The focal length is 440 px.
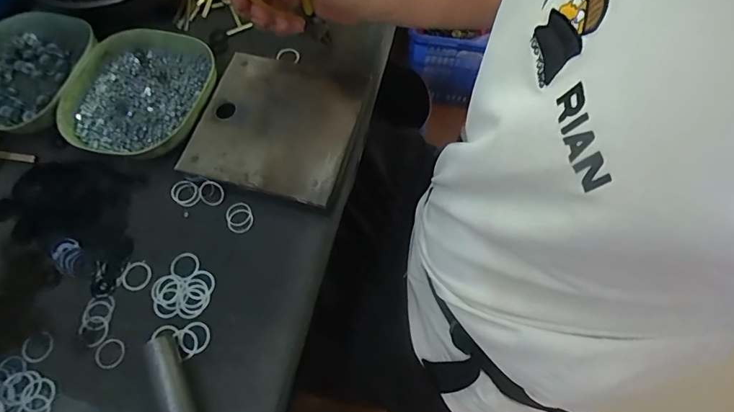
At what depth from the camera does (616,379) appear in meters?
0.319

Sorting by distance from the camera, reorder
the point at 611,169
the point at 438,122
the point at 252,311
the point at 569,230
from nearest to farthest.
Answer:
the point at 611,169 → the point at 569,230 → the point at 252,311 → the point at 438,122

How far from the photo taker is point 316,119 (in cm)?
41.9

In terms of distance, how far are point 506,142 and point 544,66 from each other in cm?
5.1

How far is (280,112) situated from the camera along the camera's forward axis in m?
0.433

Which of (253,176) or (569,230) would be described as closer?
(569,230)

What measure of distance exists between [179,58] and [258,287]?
279mm

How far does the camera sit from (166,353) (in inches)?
13.17

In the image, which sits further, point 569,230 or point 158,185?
point 158,185

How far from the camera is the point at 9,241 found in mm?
395

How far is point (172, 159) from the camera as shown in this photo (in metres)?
0.410

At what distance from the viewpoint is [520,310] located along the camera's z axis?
13.77 inches

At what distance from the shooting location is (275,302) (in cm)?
36.9

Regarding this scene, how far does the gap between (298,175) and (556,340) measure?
0.253 meters

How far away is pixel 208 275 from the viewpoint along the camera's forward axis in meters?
0.381

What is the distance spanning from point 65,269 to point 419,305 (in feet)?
1.134

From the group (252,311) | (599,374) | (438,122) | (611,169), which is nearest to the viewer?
(611,169)

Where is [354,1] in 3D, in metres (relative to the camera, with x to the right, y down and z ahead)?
(-0.011, -0.182, 0.391)

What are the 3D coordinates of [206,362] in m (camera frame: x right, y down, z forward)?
(-0.129, 0.126, 0.351)

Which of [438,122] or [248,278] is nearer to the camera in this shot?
[248,278]

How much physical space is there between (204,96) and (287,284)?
0.214 m

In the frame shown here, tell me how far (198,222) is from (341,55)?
230 mm

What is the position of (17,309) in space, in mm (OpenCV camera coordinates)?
(-303, 90, 376)
